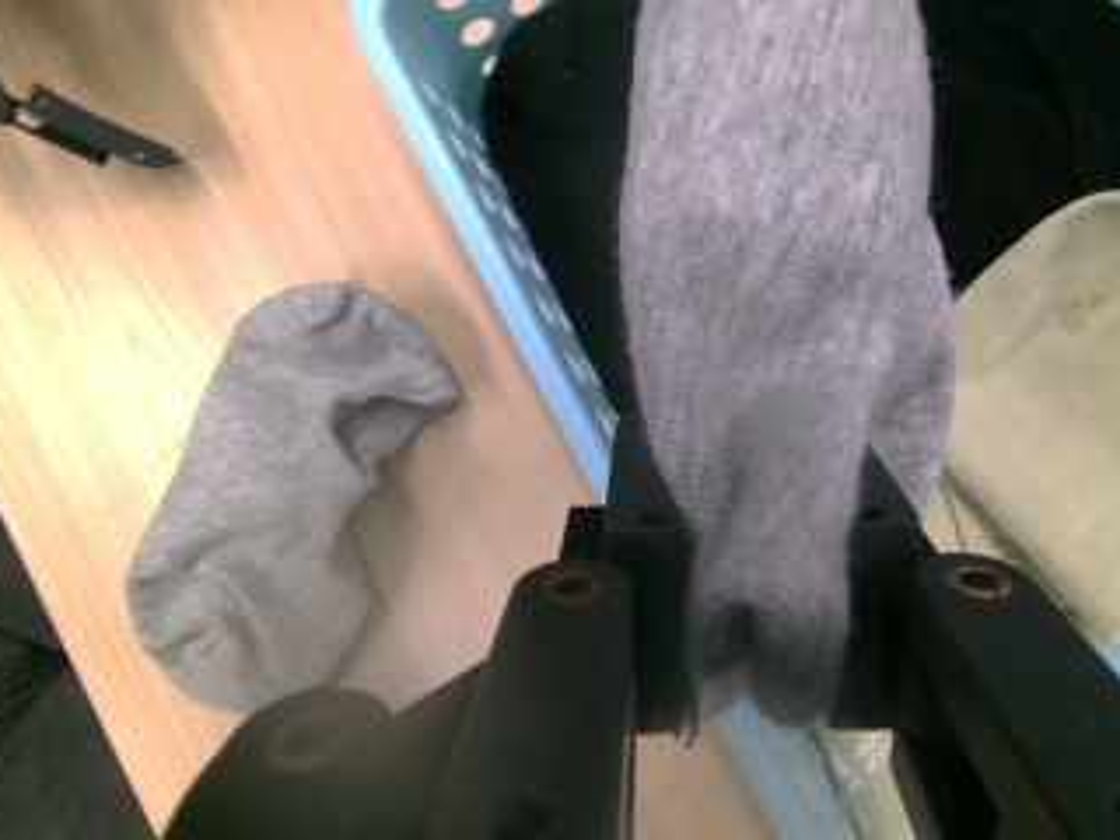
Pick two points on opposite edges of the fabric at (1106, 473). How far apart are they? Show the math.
Real span ≈ 12.2 cm
Edge pixels: (1106, 194), (1106, 638)
Span in pixels = 638 - 194 = 444 px
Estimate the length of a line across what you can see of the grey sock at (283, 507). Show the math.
Real span ≈ 14.2 cm
Edge pixels: (202, 699), (374, 296)
Span in pixels = √((374 - 202)² + (699 - 296)²) = 438 px
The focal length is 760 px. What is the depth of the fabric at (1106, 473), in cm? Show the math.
Depth = focal length · real span / span in pixels = 760 · 12.2 / 444 = 20.9 cm
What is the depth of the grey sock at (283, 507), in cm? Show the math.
Depth = focal length · real span / span in pixels = 760 · 14.2 / 438 = 24.6 cm
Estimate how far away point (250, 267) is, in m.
0.255
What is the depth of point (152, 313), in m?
0.258
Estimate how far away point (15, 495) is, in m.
0.261
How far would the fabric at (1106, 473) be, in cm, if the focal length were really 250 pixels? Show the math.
Depth = focal length · real span / span in pixels = 250 · 12.2 / 444 = 6.9 cm
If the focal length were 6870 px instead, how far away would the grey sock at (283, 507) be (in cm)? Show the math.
Depth = focal length · real span / span in pixels = 6870 · 14.2 / 438 = 222.7 cm
